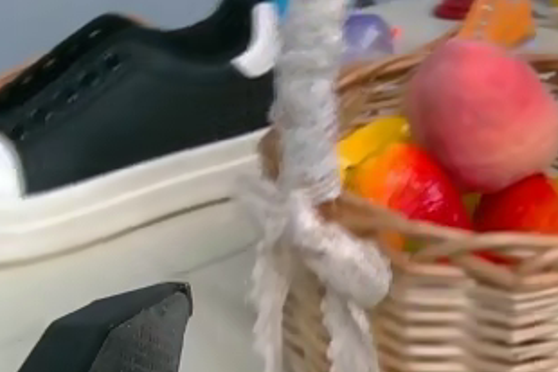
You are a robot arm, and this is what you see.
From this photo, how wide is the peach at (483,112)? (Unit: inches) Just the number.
2.5

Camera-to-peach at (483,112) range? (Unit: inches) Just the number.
10.9

